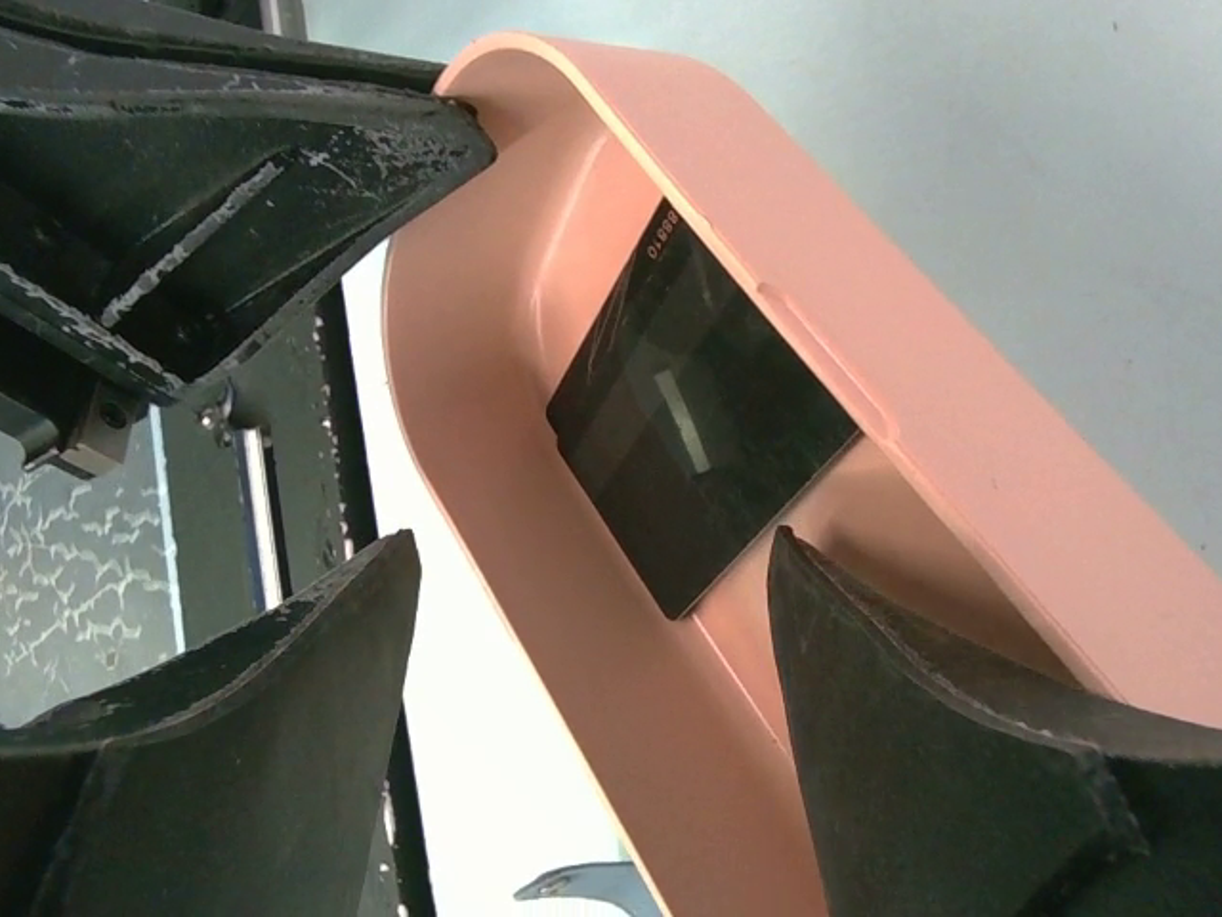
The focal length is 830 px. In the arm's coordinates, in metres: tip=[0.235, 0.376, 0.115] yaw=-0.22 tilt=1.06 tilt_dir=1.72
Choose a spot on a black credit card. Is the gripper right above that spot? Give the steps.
Black credit card: pixel (695, 419)
Going straight down, the gripper lands at: (670, 545)
Gap right in the picture ~ 0.012 m
Gap up in the picture ~ 0.025 m
Picture right, in the arm's axes = (cos(yaw), sin(yaw)) = (cos(-0.22), sin(-0.22)) = (0.976, -0.218)
Picture up, in the arm's axes = (-sin(yaw), cos(yaw)) = (0.218, 0.976)
Move = gap right * picture right + gap up * picture up = 0.012 * (0.976, -0.218) + 0.025 * (0.218, 0.976) = (0.017, 0.022) m
New position = tip + move = (0.235, 0.376) + (0.017, 0.022) = (0.252, 0.398) m
Length of the move = sqrt(0.017**2 + 0.022**2) = 0.028 m
Lined up (within 0.02 m)? 0.028 >= 0.02, so no
